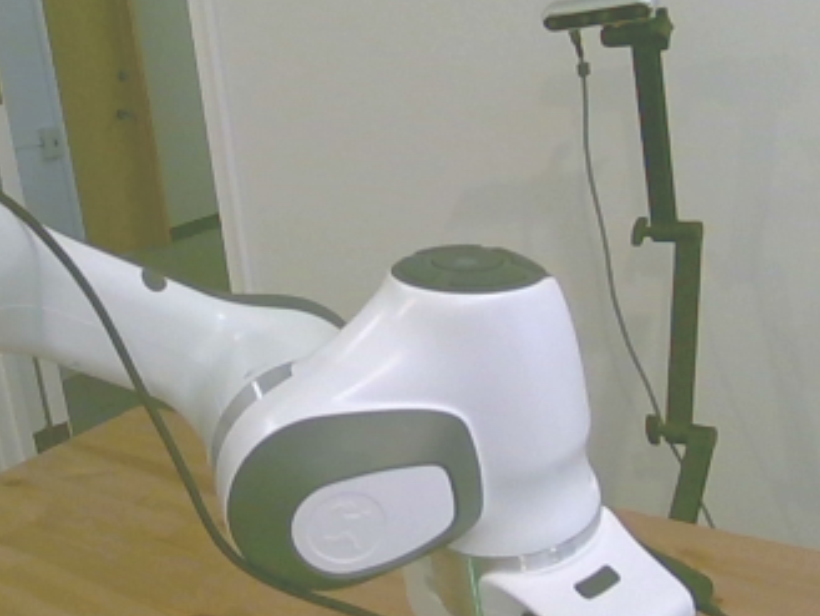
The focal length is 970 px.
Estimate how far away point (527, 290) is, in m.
0.407
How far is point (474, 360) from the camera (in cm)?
40.5
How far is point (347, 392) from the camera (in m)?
0.407
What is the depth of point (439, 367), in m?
0.406
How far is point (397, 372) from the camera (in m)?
0.407
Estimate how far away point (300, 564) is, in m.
0.404
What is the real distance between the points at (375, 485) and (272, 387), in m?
0.064
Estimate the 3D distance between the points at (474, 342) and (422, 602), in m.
0.232
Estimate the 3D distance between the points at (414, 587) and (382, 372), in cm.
21.9
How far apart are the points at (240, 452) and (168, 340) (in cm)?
10.6
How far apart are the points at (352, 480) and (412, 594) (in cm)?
21.9
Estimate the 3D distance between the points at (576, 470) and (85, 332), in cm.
24.0
